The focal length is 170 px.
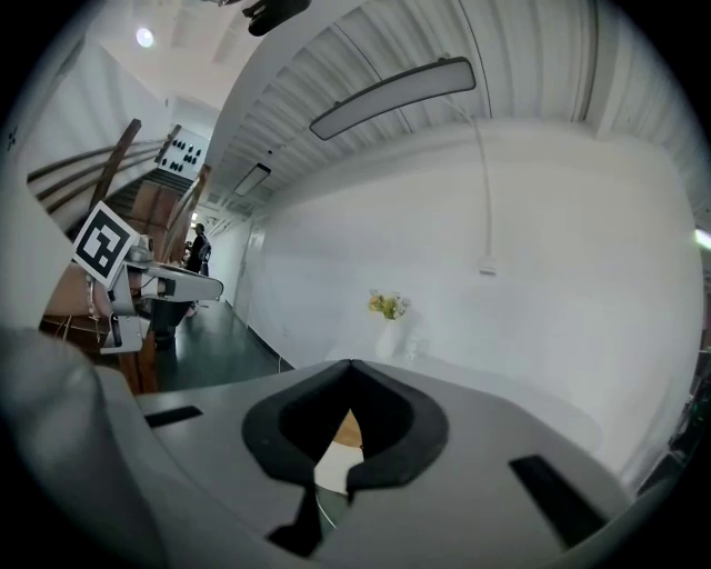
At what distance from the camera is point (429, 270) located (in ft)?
3.299

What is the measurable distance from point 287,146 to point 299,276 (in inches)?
63.42

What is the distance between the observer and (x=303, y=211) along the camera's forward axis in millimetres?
2037

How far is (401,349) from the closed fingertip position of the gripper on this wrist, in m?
0.985

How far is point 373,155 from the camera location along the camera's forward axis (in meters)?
1.462

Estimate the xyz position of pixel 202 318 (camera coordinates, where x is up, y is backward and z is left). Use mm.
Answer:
(-685, -2356, 2706)

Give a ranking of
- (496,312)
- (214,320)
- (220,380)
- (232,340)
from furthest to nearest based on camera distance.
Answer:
(214,320) → (232,340) → (220,380) → (496,312)

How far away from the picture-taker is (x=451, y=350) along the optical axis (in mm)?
842

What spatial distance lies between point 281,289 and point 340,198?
51.55 inches

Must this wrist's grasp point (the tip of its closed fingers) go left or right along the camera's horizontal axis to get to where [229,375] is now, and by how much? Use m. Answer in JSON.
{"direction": "left", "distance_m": 1.220}

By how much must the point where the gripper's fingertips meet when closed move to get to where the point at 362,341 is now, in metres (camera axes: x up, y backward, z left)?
(-0.409, -1.104, -0.069)

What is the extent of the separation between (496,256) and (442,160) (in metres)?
0.820

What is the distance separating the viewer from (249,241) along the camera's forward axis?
3.290 meters

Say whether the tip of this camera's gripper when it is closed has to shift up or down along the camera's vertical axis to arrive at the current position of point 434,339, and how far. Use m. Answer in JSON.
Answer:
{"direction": "down", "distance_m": 0.301}

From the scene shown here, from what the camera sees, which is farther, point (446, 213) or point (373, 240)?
point (373, 240)

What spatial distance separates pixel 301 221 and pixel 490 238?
196.9cm

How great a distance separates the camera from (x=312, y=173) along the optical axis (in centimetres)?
211.9

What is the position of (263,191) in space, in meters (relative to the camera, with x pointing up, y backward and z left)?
(1.758, -2.877, 1.798)

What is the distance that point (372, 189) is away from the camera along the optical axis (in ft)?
4.573

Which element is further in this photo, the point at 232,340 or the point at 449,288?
the point at 232,340

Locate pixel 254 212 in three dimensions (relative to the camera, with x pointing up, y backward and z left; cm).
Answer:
(157.8, -344.9, 232.9)

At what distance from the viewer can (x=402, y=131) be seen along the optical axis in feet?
4.099

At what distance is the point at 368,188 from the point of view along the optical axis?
1424 millimetres

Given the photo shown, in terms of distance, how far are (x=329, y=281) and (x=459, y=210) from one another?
3.863 ft

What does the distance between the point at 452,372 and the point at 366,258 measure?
96.9cm

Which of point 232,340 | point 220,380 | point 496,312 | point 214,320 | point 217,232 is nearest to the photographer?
point 496,312

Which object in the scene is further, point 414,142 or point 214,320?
point 214,320
